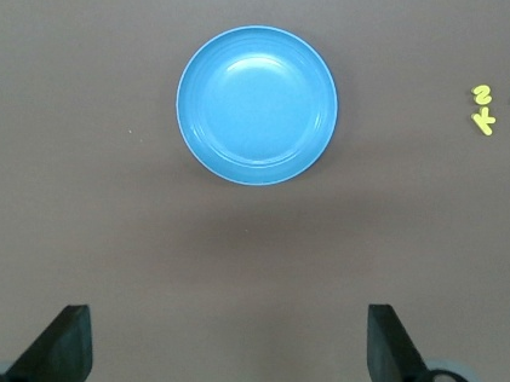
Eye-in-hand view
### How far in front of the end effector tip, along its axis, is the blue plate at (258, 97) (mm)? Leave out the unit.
437

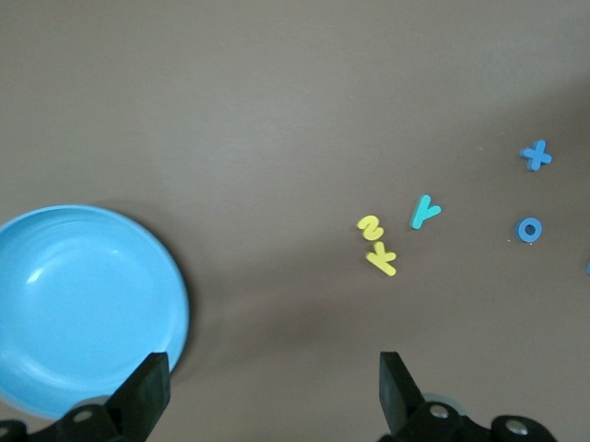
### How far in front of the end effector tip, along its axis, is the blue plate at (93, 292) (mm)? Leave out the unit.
172

